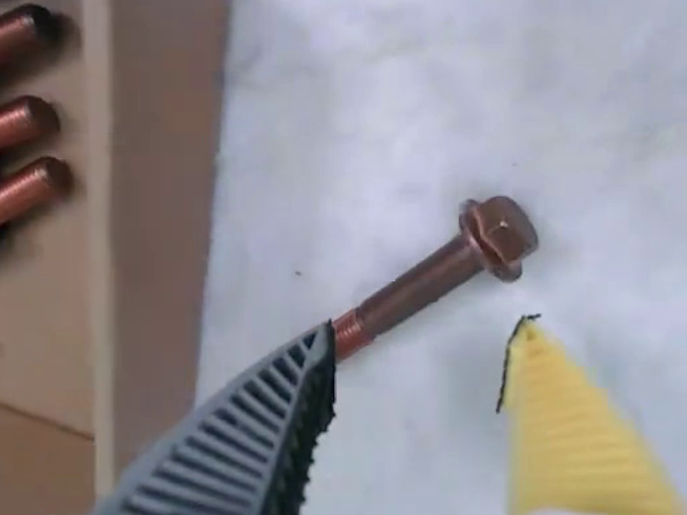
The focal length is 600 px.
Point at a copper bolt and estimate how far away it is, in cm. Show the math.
Location: (43, 182)
Edges: (7, 178), (24, 212)
Span in the image = √((24 - 7)² + (212 - 178)²) = 38 px
Real span ≈ 1.1 cm
Depth = focal length · real span / span in the image = 600 · 1.1 / 38 = 17.4 cm
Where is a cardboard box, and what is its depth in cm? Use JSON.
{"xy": [65, 390], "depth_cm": 22.8}
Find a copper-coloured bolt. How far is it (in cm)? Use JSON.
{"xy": [24, 29], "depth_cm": 16.5}
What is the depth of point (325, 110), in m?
0.162
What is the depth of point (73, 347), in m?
0.219
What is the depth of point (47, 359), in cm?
22.4
